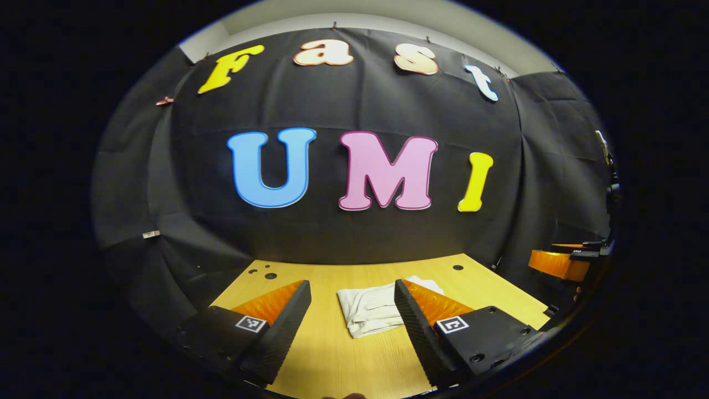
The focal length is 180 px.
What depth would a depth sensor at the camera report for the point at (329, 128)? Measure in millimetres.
567 millimetres.
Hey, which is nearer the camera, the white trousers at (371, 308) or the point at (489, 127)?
The white trousers at (371, 308).
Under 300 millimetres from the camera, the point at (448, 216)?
No.
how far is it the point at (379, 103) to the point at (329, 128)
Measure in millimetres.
217 millimetres.
